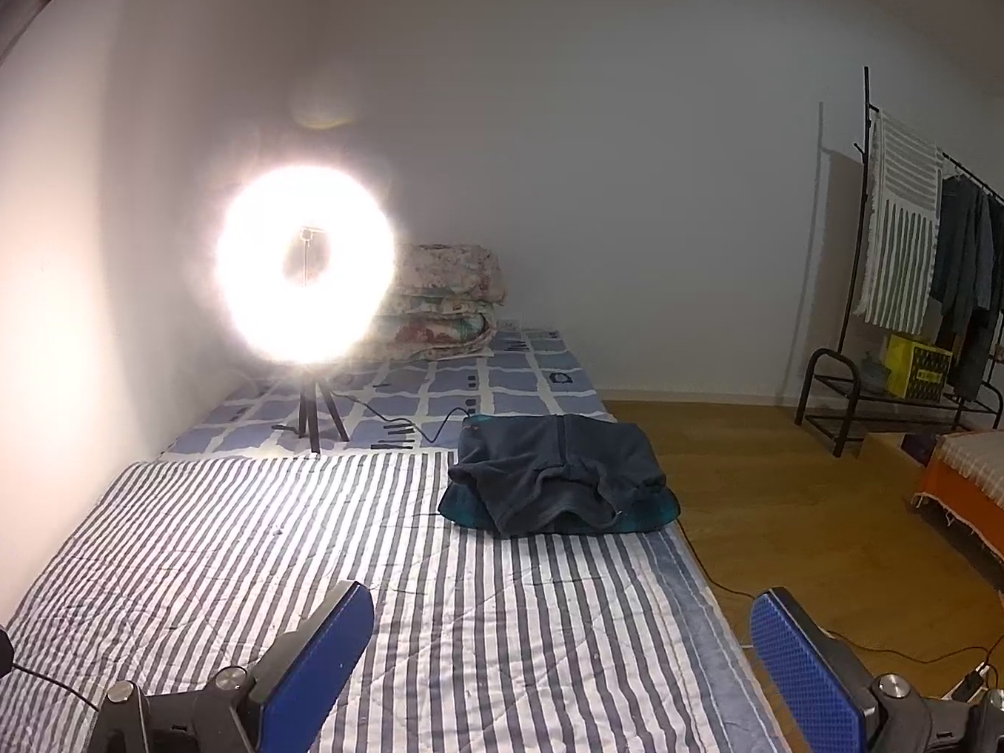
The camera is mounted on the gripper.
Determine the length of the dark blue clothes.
28.2 cm
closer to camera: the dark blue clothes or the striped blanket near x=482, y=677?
The striped blanket
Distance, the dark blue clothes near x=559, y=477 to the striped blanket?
27.5 cm
